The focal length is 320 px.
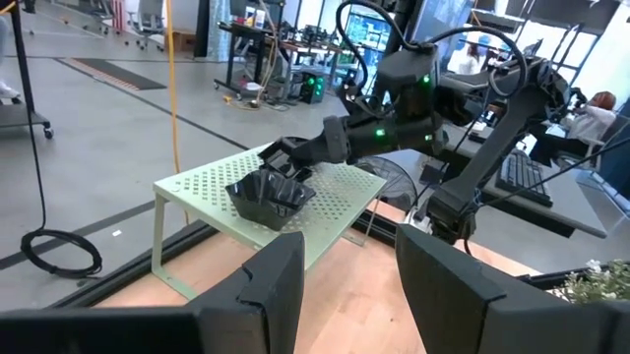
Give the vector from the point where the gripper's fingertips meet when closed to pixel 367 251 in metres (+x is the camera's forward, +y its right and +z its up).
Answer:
(0.530, 0.090, -0.124)

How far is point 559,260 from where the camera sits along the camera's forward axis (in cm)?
242.6

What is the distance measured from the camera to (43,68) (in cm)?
367.7

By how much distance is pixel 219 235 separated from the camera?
22.60 inches

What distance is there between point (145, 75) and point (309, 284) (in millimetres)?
4852

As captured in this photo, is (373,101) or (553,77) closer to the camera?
(373,101)

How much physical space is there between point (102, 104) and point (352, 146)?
3591 millimetres

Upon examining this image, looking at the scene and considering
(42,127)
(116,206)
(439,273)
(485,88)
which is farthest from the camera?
(42,127)

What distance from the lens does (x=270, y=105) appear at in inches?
181.92

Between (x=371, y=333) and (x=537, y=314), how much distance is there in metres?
0.467

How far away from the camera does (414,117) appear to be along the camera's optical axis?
40.6 cm

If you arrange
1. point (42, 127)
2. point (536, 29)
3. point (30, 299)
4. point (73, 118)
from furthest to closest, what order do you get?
point (536, 29), point (73, 118), point (42, 127), point (30, 299)

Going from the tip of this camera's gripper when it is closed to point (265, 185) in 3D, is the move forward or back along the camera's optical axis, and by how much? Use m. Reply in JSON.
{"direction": "forward", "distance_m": 0.277}

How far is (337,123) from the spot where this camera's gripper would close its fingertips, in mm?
283

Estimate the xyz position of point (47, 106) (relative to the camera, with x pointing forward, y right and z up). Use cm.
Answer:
(285.3, -244.2, 66.6)

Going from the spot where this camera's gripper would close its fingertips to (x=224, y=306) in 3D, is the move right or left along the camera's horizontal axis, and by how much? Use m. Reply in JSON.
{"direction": "left", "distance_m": 0.027}

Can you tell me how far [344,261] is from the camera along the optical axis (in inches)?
23.53

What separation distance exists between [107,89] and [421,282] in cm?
436.0

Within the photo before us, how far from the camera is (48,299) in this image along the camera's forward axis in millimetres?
1274

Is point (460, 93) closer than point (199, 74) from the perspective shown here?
Yes

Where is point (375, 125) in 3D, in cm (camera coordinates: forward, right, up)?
(42.6, 7.7, 7.3)

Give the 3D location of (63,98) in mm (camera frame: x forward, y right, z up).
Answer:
(3089, -2489, 798)

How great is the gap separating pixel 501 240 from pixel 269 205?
2.600m

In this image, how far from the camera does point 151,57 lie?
5367mm

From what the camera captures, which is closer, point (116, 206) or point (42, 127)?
point (116, 206)

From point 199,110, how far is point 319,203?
3.653 metres

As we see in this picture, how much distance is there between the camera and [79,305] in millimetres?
383
